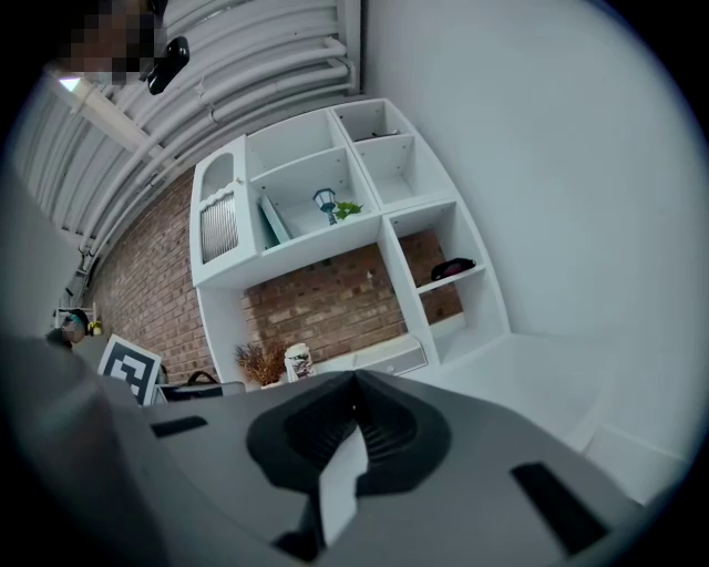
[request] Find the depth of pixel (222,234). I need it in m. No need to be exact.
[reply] ~0.48 metres
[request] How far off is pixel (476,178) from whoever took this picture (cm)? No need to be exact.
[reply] ~40 centimetres
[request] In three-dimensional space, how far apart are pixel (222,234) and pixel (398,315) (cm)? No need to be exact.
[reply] ~79 centimetres
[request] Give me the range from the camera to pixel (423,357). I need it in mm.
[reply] ~502 millimetres
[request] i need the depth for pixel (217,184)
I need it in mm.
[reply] ~510 millimetres
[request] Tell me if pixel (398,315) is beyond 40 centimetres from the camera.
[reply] Yes
